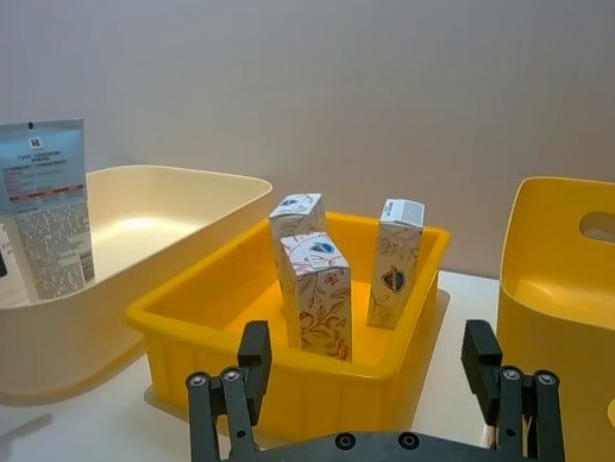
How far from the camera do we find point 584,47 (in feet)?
1.32

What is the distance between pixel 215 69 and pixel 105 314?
33.8 centimetres

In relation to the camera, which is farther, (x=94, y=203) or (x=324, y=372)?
(x=94, y=203)

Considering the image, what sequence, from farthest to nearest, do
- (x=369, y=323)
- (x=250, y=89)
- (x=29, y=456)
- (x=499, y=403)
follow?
(x=250, y=89)
(x=369, y=323)
(x=29, y=456)
(x=499, y=403)

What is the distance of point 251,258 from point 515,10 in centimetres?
33.3

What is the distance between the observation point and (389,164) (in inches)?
20.27

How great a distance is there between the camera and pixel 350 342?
316mm

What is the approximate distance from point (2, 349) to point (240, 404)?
9.59 inches

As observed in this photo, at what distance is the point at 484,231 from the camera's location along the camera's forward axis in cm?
49.5

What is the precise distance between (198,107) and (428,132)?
11.36 inches

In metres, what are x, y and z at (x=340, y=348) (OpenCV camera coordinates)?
(0.023, 0.080, 0.317)

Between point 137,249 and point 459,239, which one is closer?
point 459,239

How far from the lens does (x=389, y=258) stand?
0.38 metres

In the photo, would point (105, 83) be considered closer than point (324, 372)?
No

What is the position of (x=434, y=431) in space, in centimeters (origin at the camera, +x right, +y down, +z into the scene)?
(8.6, 13.6, 30.8)

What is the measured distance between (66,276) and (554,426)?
0.40m

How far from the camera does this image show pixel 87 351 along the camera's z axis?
33.7 centimetres

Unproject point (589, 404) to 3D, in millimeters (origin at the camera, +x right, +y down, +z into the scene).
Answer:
(136, 83, 213)

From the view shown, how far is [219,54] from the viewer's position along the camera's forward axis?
55.5 centimetres

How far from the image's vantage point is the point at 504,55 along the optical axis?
16.98 inches

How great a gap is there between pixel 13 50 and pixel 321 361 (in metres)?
0.69

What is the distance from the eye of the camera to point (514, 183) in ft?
1.53

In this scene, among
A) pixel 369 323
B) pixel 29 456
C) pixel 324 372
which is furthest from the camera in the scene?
pixel 369 323
